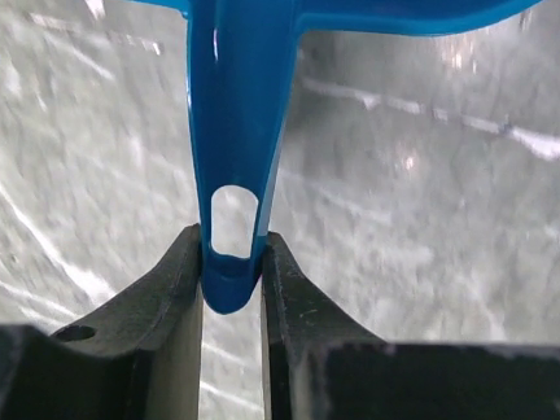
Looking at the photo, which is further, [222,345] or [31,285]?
[31,285]

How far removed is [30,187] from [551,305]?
0.653ft

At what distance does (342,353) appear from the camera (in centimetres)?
3.5

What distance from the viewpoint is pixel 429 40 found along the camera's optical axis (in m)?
0.137

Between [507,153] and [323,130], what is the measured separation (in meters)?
0.056

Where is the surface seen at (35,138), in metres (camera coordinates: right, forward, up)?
(-0.086, 0.174, 0.025)

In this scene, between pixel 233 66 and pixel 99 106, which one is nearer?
pixel 233 66

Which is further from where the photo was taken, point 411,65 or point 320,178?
point 320,178

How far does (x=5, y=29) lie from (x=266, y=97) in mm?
100

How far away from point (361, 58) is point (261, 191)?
0.176 ft

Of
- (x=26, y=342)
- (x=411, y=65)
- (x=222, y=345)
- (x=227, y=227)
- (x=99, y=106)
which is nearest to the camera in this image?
(x=26, y=342)

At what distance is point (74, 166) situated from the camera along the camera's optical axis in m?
0.180

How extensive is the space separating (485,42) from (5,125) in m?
0.157

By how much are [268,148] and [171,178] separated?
0.077 meters

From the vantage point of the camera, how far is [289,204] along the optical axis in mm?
177

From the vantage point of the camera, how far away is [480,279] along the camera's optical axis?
7.35 inches

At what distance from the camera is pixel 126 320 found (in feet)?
0.270

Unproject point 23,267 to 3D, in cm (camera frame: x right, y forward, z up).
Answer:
(-11.2, 21.9, -2.5)

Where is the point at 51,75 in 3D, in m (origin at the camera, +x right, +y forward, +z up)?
(-0.074, 0.158, 0.043)

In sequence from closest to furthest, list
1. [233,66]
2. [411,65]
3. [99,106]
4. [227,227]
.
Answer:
[233,66] → [411,65] → [99,106] → [227,227]

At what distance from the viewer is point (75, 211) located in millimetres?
193

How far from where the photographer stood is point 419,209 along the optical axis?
172 millimetres

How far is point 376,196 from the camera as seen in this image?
0.170m
